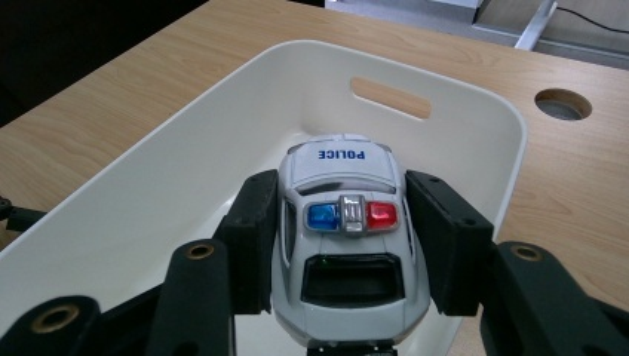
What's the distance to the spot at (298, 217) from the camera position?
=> ~0.085 m
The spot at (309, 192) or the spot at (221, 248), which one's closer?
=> the spot at (221, 248)
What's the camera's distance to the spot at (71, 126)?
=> ~0.379 m
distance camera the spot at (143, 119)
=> ~0.374 m
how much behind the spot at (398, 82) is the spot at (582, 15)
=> ~1.267 m
